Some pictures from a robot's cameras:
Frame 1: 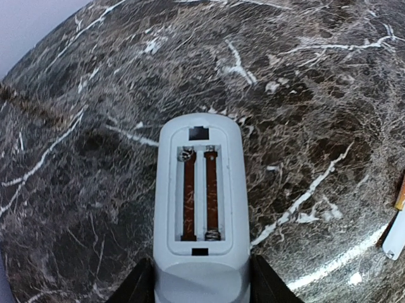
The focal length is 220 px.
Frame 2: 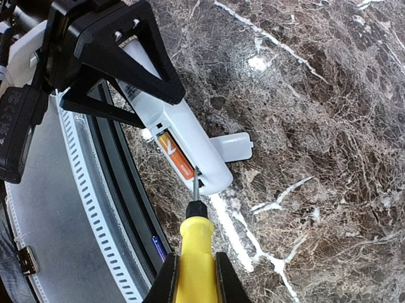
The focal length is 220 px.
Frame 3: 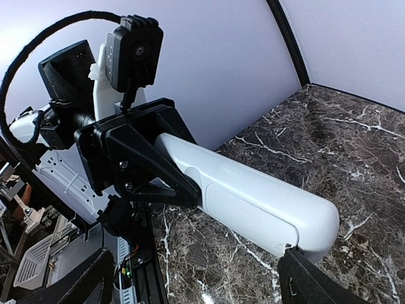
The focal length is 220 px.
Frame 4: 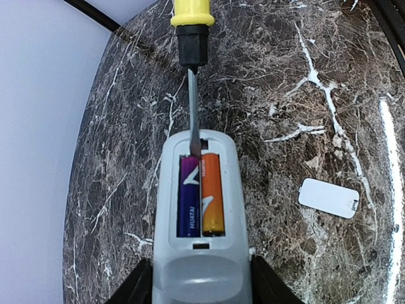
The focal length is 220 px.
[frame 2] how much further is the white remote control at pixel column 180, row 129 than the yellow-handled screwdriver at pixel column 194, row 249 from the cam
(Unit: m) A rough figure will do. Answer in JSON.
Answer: {"result_m": 0.06}
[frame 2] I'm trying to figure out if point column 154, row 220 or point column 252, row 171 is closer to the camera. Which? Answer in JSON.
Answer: {"result": "point column 252, row 171"}
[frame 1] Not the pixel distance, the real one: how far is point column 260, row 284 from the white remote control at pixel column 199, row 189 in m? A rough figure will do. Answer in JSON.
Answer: {"result_m": 0.05}
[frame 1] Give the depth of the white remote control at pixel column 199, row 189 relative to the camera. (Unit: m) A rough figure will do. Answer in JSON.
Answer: {"result_m": 0.10}
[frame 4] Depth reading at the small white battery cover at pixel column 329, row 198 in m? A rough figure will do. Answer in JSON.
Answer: {"result_m": 0.18}
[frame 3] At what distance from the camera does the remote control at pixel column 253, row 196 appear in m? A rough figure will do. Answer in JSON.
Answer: {"result_m": 0.11}
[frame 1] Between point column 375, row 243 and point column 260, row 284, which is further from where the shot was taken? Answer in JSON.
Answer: {"result": "point column 375, row 243"}
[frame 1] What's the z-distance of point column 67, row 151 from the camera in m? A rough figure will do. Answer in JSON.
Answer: {"result_m": 0.25}
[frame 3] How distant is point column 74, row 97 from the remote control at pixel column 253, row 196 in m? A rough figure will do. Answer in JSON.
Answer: {"result_m": 0.20}
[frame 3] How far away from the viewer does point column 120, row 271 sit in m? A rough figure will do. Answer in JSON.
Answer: {"result_m": 0.49}
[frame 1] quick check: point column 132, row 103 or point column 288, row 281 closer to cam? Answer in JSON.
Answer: {"result": "point column 288, row 281"}
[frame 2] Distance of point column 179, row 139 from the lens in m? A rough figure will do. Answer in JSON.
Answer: {"result_m": 0.16}
